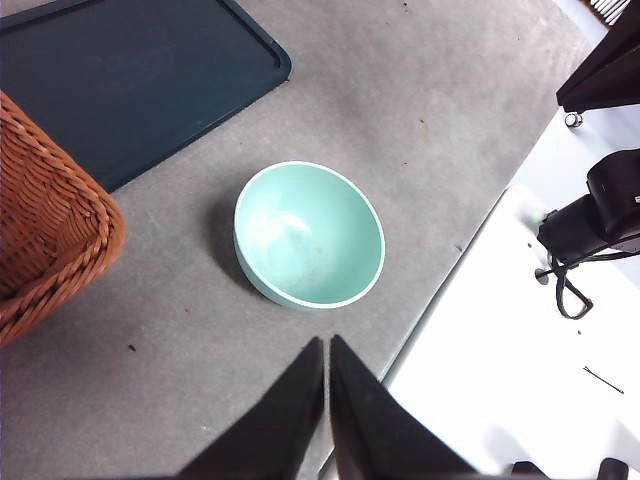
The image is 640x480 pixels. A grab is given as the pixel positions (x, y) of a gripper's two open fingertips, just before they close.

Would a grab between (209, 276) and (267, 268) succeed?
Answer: Yes

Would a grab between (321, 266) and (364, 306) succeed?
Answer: Yes

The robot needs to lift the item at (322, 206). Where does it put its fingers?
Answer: [[303, 276], [310, 327]]

